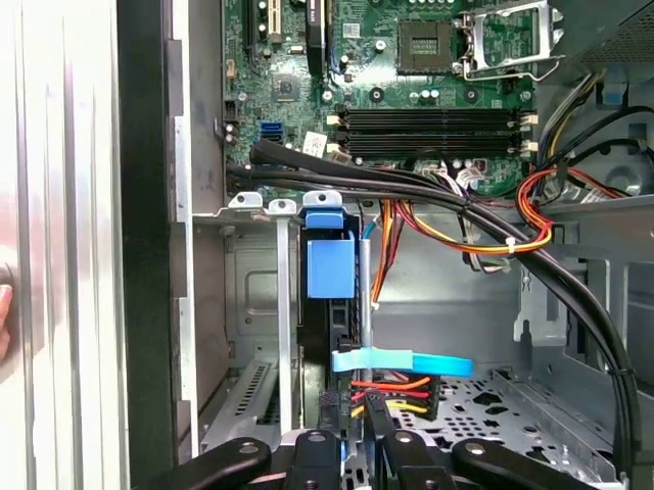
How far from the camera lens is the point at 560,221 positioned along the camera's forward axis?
0.940 feet

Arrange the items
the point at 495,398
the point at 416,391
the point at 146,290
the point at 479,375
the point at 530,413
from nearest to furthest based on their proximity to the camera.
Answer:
the point at 146,290 → the point at 416,391 → the point at 530,413 → the point at 495,398 → the point at 479,375

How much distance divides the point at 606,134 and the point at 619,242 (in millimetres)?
150

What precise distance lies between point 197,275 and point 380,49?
0.221 meters

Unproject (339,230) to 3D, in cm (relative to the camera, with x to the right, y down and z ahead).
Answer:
(0.6, -0.9, 18.5)

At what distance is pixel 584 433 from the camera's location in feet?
0.788

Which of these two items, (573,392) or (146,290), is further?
(573,392)

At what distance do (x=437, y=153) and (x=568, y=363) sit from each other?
17.9cm

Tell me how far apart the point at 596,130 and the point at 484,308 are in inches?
6.36

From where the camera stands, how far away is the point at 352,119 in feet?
1.018

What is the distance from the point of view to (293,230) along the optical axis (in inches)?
7.38

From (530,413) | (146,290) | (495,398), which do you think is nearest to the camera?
(146,290)

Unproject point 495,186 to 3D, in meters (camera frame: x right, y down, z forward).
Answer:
(0.134, -0.051, 0.321)

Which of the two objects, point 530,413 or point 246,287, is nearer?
point 530,413

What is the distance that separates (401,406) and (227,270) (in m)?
0.197

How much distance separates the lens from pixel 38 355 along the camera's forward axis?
13.44 inches

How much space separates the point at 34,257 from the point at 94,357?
0.323 ft

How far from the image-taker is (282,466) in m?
0.104

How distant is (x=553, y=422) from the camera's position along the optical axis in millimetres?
240

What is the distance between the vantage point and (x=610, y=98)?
1.072 ft

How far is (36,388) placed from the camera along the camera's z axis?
34.3 centimetres

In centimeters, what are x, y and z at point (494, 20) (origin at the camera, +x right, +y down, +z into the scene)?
(13.1, -18.0, 31.4)

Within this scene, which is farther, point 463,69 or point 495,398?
point 463,69
